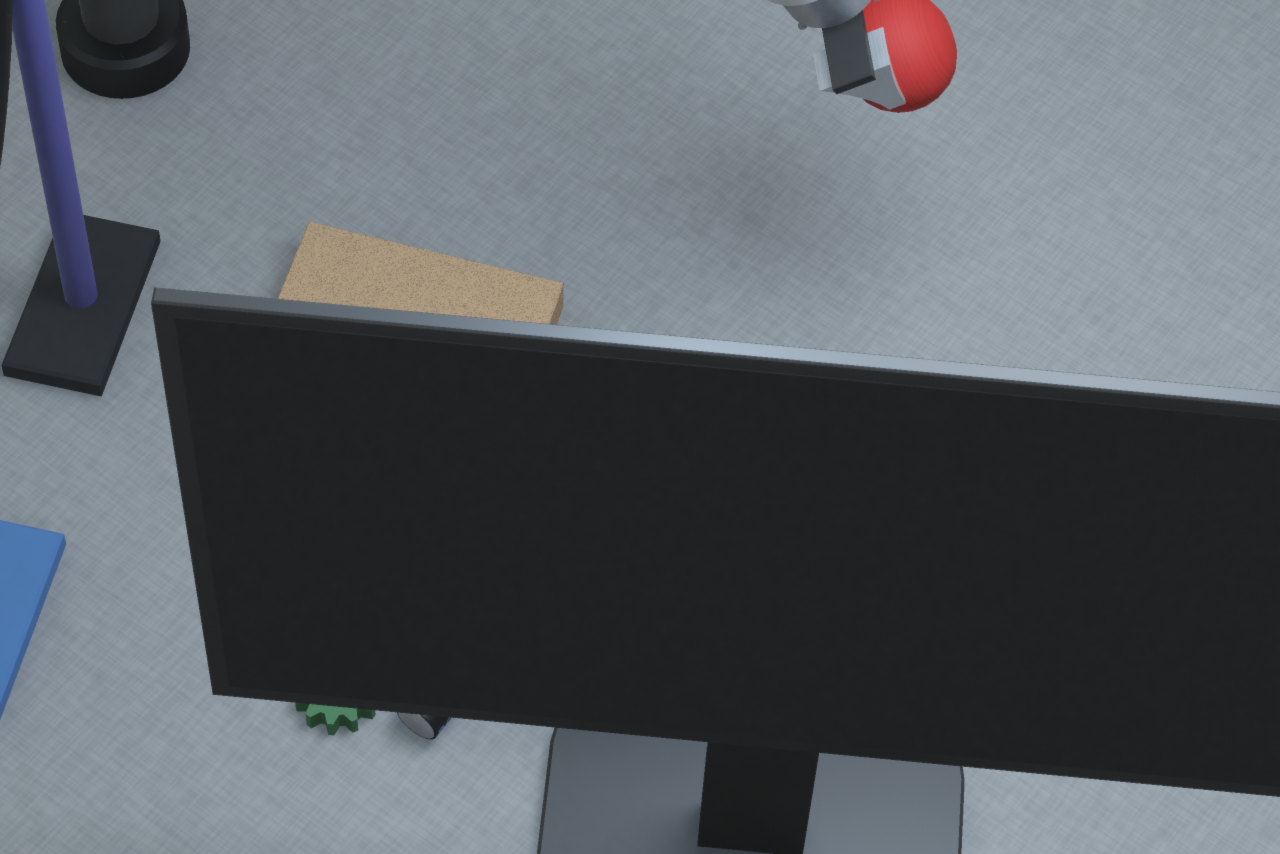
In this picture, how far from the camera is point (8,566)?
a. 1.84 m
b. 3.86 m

a. 1.84 m

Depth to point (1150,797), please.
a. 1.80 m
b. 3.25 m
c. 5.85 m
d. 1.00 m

a. 1.80 m

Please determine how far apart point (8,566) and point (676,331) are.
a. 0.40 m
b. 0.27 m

a. 0.40 m

